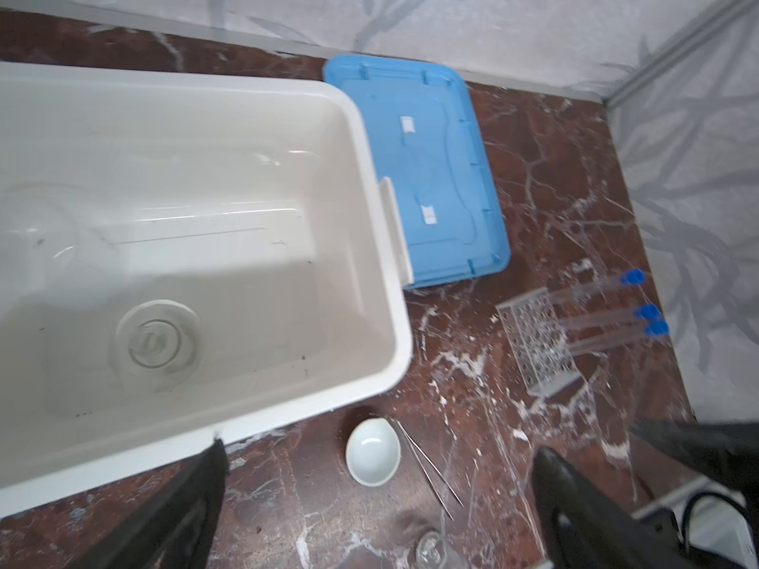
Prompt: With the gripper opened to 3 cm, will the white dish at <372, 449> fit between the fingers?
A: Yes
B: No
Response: B

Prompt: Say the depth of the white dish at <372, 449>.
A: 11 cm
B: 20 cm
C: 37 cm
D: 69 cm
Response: C

